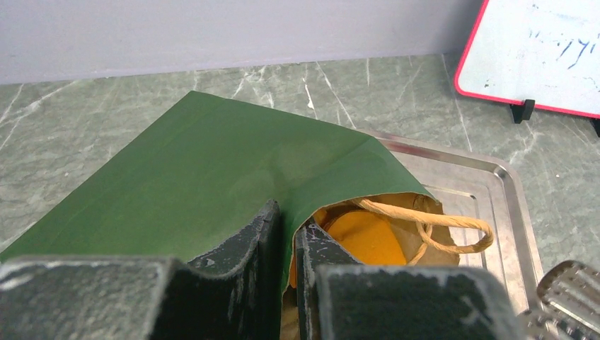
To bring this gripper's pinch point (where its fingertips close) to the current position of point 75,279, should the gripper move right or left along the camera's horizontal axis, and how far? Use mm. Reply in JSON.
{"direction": "left", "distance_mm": 19}

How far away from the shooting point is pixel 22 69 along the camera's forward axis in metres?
0.402

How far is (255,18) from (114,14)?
0.176 m

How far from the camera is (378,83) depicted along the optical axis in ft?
1.620

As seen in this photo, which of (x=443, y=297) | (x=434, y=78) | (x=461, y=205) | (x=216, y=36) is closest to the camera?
(x=443, y=297)

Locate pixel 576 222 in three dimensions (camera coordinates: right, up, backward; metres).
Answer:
(0.375, -0.069, -0.408)

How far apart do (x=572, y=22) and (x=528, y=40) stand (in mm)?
58

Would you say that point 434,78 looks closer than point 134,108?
No

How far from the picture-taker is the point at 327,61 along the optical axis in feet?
1.652

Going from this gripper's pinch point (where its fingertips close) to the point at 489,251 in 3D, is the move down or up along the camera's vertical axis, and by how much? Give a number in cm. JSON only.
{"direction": "down", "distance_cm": 8.0}

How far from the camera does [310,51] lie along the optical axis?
48.9 centimetres

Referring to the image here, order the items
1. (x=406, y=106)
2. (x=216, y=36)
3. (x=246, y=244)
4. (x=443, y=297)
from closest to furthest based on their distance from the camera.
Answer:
1. (x=443, y=297)
2. (x=246, y=244)
3. (x=216, y=36)
4. (x=406, y=106)

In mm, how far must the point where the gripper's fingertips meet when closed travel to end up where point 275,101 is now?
323

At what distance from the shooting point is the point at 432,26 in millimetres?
508

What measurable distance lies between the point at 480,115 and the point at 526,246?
0.216 metres

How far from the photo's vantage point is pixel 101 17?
37.4 centimetres

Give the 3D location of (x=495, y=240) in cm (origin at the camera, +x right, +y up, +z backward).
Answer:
(24.7, -8.6, -38.0)

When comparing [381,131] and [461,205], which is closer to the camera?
[461,205]

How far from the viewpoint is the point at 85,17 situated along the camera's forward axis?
1.214 ft

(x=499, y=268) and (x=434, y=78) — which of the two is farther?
(x=434, y=78)

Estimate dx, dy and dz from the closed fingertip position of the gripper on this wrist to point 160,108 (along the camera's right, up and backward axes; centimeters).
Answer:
(-18.5, 10.5, -26.8)

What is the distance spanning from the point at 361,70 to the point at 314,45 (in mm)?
87

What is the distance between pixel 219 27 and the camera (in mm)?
421

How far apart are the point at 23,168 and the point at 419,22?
588 millimetres

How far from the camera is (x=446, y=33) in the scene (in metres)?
0.525

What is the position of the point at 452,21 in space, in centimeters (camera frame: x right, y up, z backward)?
(25.8, 25.2, -50.9)

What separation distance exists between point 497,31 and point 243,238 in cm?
48.7
